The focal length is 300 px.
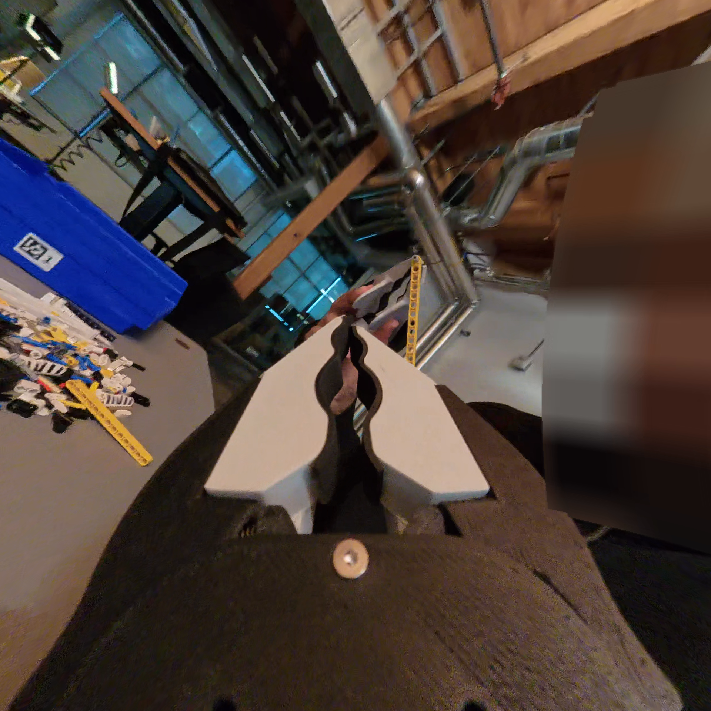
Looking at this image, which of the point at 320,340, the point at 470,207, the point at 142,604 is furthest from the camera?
the point at 470,207

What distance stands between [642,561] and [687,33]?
274.8cm

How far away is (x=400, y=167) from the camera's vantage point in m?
2.734

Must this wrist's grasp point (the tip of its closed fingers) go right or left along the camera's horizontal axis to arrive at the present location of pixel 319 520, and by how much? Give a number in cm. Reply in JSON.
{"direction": "left", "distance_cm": 4.0}

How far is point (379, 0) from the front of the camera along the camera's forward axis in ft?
8.284

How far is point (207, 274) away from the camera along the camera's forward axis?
2202 millimetres

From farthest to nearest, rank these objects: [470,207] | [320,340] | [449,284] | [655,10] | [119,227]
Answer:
[449,284]
[470,207]
[655,10]
[119,227]
[320,340]

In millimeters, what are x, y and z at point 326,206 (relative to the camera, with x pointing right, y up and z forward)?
(-287, 1493, 2981)

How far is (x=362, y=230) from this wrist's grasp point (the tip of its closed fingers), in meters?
4.311

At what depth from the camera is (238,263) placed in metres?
2.260

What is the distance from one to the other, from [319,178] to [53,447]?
447.3 centimetres

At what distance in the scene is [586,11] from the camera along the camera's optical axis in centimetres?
178.9

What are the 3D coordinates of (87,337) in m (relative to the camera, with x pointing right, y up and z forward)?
(-0.331, 0.023, 0.369)

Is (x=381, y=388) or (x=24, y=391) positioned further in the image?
(x=24, y=391)

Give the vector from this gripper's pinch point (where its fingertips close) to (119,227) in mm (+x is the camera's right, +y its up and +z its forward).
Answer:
(-449, 228, 413)

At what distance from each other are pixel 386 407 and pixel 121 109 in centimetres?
188.8

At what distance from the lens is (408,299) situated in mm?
305

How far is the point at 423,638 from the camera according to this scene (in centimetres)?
4.2

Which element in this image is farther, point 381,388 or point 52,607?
point 52,607

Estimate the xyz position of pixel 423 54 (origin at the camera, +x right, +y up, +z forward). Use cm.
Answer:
(59.5, 265.1, 262.5)

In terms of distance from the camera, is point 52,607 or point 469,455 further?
point 52,607

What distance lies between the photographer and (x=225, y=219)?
1.578 metres

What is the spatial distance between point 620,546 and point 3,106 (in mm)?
5014

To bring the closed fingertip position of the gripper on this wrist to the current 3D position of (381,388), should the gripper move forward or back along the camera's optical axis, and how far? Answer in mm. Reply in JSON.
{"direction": "back", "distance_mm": 59}

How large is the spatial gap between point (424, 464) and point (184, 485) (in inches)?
2.12

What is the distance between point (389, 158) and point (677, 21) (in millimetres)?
2347

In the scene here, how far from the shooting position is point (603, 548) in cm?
24.5
